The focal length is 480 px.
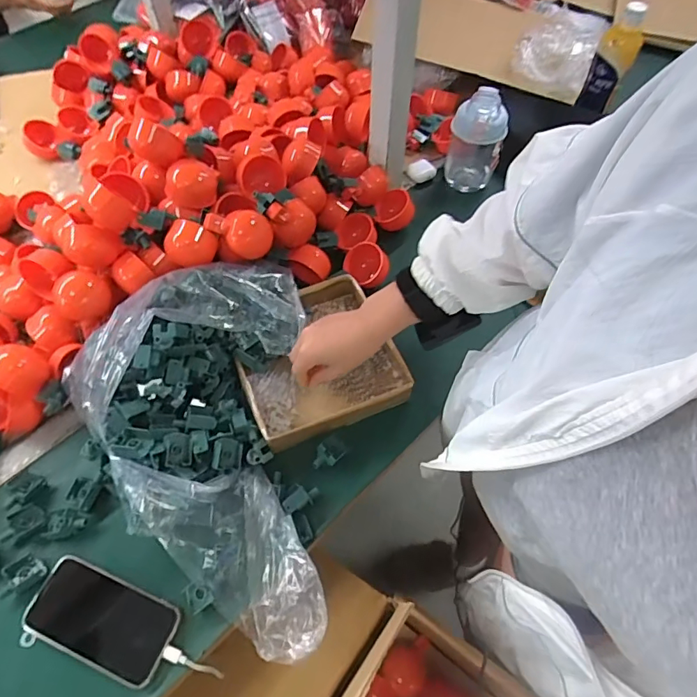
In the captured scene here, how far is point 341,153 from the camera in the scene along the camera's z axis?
0.75m

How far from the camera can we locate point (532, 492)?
13.49 inches

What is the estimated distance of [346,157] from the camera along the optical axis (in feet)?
2.44

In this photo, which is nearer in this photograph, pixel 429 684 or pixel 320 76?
pixel 429 684

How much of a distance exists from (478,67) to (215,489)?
50.40 inches

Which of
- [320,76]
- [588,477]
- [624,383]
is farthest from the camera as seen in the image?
[320,76]

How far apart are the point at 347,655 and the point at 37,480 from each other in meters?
0.41

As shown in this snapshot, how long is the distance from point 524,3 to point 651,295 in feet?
3.78

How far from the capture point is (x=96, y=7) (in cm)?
112.3

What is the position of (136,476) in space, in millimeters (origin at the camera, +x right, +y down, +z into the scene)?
(-220, 132, 499)

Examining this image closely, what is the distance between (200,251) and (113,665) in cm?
44.5

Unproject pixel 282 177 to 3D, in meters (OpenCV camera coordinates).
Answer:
(-0.090, -0.233, 0.657)

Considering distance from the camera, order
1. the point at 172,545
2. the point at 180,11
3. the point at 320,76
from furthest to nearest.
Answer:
1. the point at 180,11
2. the point at 320,76
3. the point at 172,545

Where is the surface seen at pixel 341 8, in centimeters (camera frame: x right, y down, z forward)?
(-1.6, -72.5, 102.9)

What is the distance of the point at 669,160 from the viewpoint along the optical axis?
239mm

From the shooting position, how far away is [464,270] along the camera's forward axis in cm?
45.0

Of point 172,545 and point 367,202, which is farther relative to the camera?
point 367,202

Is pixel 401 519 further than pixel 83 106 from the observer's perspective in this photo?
Yes

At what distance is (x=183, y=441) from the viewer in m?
0.53

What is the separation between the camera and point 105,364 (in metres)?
0.51

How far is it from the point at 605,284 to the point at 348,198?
518 mm

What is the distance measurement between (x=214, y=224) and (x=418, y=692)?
0.65m

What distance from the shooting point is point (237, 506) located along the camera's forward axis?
51.8cm
